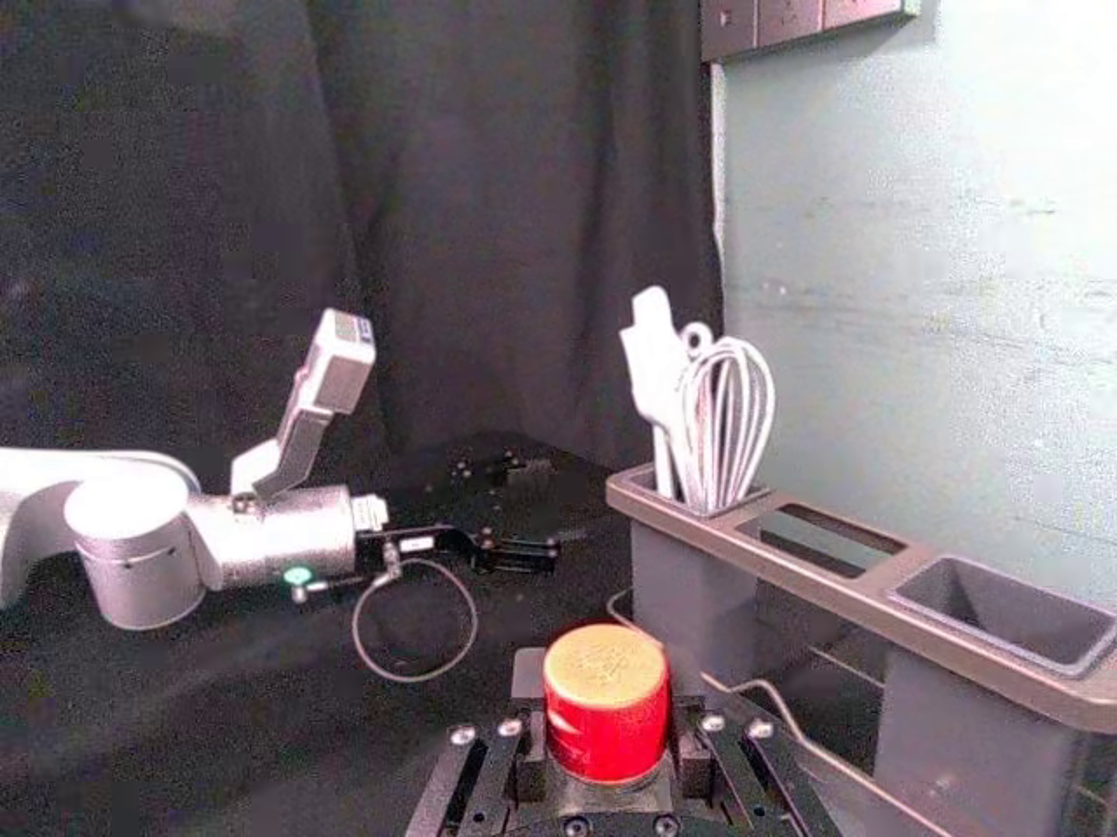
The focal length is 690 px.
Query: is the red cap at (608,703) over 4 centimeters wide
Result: no
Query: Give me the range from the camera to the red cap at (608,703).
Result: 13.0 centimeters
